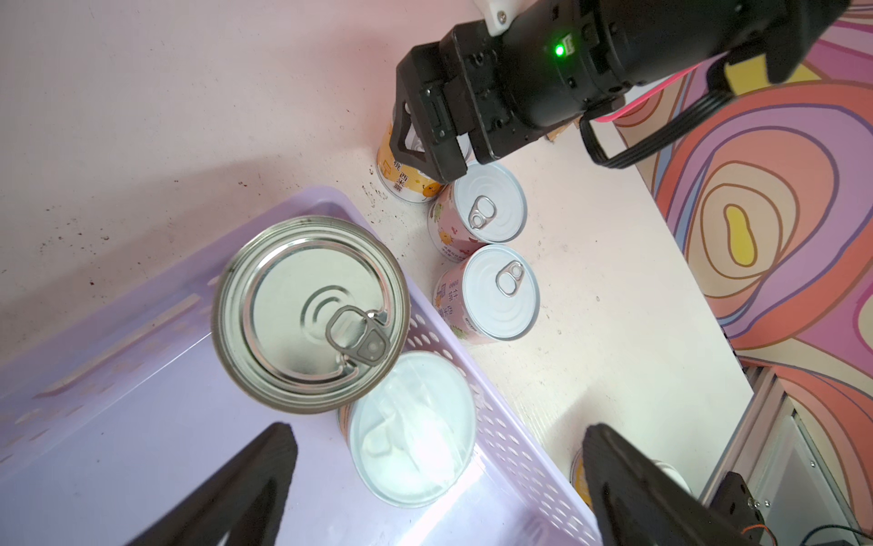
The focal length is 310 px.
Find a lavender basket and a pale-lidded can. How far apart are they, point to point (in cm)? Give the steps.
Lavender basket: at (125, 412), depth ≈ 18.6 cm
Pale-lidded can: at (310, 310), depth ≈ 14.2 cm
Difference in the image plane ≈ 14.7 cm
Depth difference = 18.6 − 14.2 = 4.4 cm
Straight-line distance = √(difference in the image plane² + depth difference²) = √(14.7² + 4.4²) = 15.3 cm
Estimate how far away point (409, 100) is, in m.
0.18
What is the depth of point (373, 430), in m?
0.16
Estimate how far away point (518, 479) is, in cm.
24.5
